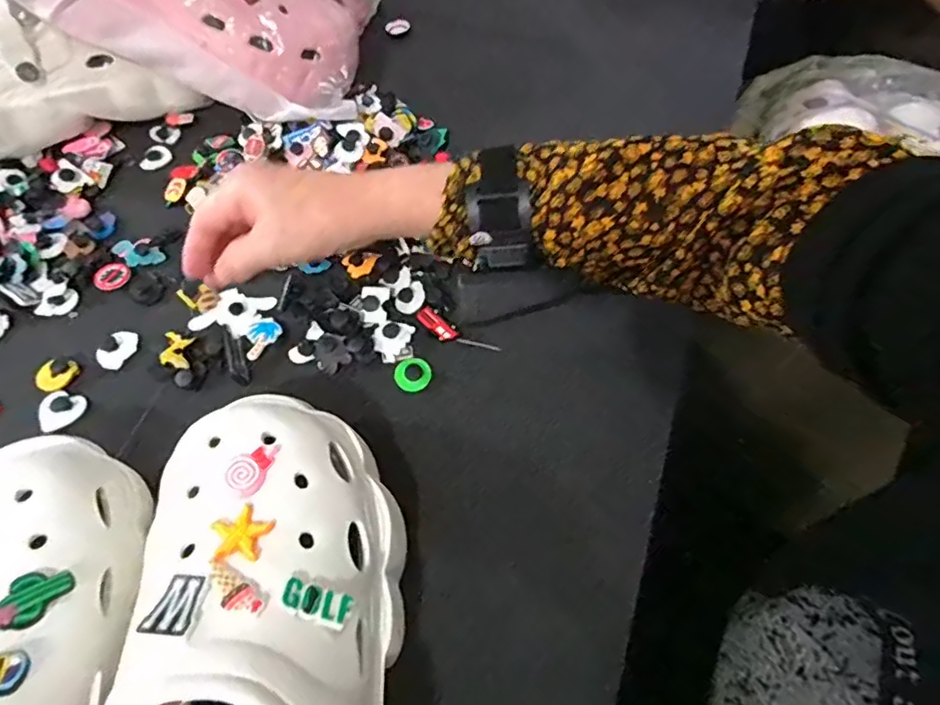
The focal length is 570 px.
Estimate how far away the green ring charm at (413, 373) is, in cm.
37.7
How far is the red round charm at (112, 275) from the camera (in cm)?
43.0
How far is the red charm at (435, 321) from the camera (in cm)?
39.5
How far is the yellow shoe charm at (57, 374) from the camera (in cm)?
38.2
